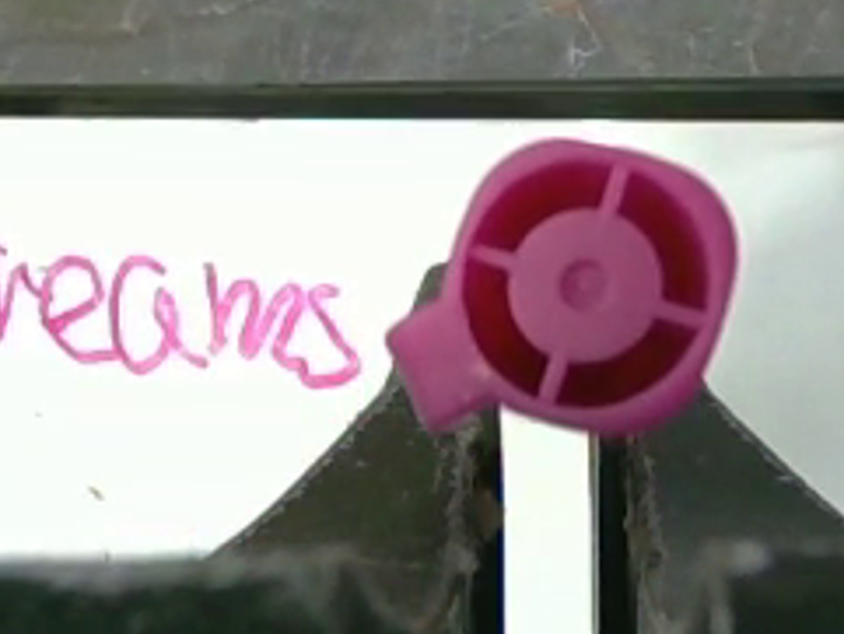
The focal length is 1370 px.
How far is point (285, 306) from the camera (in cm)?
23.8
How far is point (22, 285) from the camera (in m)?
0.267
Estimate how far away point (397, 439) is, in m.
0.100
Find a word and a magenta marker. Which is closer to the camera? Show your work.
Word: pixel (117, 313), depth ≈ 25.7 cm
Magenta marker: pixel (576, 313), depth ≈ 8.4 cm
Compare the depths: 8.4 < 25.7
Closer to the camera: magenta marker
